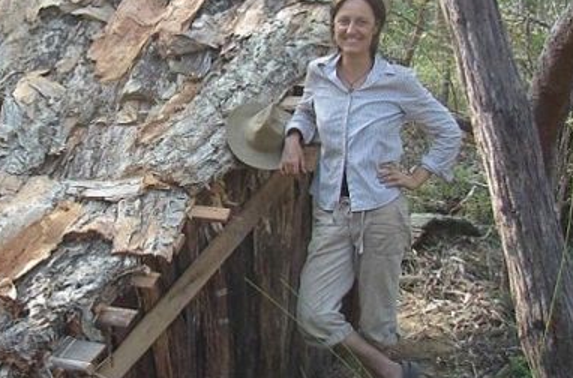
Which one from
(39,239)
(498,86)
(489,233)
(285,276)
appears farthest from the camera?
(489,233)

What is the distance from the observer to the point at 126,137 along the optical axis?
5.02 metres

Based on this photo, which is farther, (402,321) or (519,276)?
(402,321)

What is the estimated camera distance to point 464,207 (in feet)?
23.7

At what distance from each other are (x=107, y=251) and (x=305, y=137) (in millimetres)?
1085

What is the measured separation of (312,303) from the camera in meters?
5.08

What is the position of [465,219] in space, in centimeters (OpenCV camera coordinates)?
(112, 19, 721)

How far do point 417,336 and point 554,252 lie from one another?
8.61 feet

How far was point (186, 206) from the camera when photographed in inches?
180

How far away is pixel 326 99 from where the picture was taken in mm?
4937

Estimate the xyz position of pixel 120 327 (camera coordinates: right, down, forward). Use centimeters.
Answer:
(-66, 56, 443)

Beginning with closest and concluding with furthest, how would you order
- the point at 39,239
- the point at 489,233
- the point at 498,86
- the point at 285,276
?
the point at 498,86 < the point at 39,239 < the point at 285,276 < the point at 489,233

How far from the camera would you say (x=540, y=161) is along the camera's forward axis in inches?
142

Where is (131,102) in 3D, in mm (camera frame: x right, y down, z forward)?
(-730, -406, 5198)

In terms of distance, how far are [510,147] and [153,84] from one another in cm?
217

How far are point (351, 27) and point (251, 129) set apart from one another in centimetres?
62

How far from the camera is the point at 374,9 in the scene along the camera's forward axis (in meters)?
4.91

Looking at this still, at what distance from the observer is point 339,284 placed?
16.7ft

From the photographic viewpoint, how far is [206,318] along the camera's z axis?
201 inches

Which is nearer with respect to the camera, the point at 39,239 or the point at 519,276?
the point at 519,276

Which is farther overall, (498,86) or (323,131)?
(323,131)

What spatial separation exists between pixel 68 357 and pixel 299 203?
5.95 feet

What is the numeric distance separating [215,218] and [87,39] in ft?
4.73
